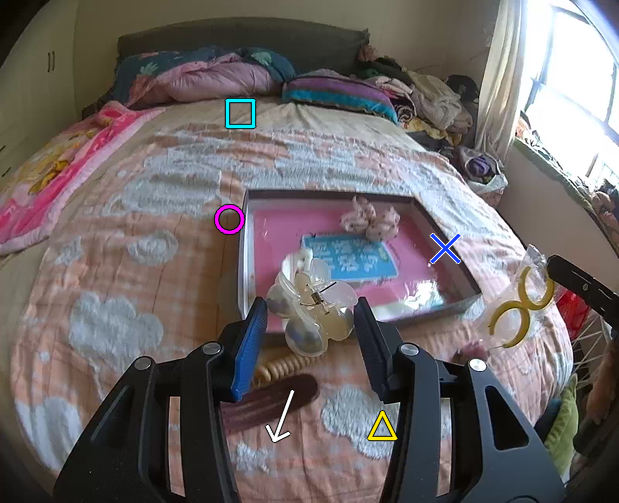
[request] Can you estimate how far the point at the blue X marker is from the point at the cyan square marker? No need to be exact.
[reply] 84 centimetres.
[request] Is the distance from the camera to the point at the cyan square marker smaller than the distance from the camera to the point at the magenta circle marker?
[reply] No.
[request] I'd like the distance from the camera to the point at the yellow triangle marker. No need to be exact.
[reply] 17 centimetres.
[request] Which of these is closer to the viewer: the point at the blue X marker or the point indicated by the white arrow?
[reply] The point indicated by the white arrow.
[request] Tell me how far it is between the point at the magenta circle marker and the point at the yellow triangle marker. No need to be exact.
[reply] 33 centimetres.
